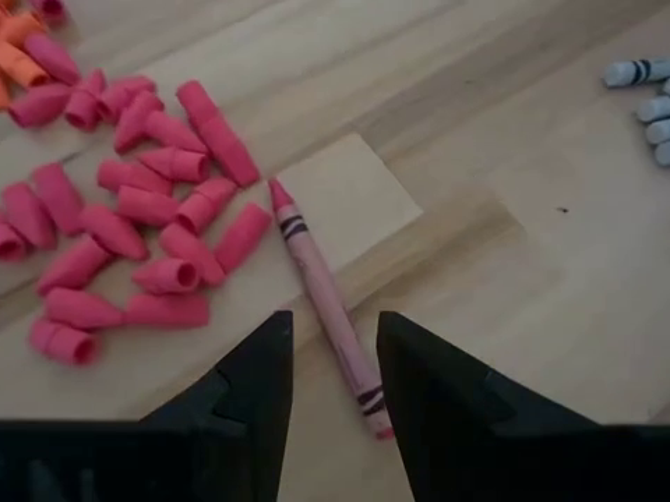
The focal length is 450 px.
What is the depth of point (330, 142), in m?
0.168
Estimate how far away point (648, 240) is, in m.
0.159
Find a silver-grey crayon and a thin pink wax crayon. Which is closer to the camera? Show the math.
Silver-grey crayon: pixel (646, 70), depth ≈ 17.6 cm
Thin pink wax crayon: pixel (365, 381), depth ≈ 13.8 cm
Depths: 13.8 < 17.6
Answer: thin pink wax crayon
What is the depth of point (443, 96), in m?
0.177
